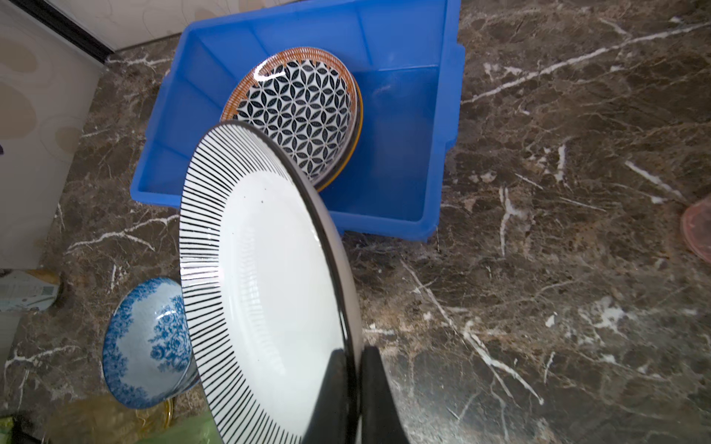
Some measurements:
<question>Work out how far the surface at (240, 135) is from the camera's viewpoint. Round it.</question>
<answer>approximately 13 centimeters</answer>
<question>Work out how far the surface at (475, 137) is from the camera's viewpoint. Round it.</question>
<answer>approximately 30 centimeters</answer>
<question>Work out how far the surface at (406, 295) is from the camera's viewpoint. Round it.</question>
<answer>approximately 28 centimeters</answer>
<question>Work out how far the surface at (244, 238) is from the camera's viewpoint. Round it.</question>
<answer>approximately 18 centimeters</answer>
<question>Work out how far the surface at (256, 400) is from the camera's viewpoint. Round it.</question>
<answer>approximately 17 centimeters</answer>
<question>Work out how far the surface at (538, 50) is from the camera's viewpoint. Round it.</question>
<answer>approximately 30 centimeters</answer>
